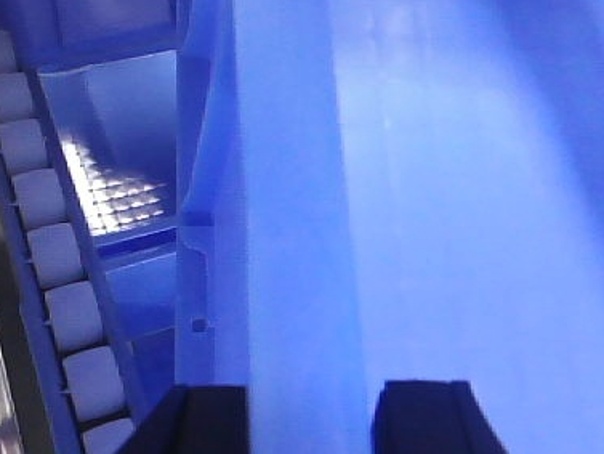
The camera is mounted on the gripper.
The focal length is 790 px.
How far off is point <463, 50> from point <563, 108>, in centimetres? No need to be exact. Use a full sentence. Taking depth into account, point <563, 108> and point <463, 50> are 5 centimetres apart.
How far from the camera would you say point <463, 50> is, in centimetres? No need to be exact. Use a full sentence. In camera coordinates, point <463, 50> has a depth of 32 centimetres.
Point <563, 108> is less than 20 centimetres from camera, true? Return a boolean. false
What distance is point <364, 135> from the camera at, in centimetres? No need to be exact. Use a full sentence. Seen from the camera, point <364, 135> lies at a depth of 29 centimetres.
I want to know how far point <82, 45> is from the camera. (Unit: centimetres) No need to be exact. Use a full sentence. Looking through the camera, point <82, 45> is about 48 centimetres away.
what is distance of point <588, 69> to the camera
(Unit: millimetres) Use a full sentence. The estimated depth of point <588, 69> from the camera is 335 millimetres.
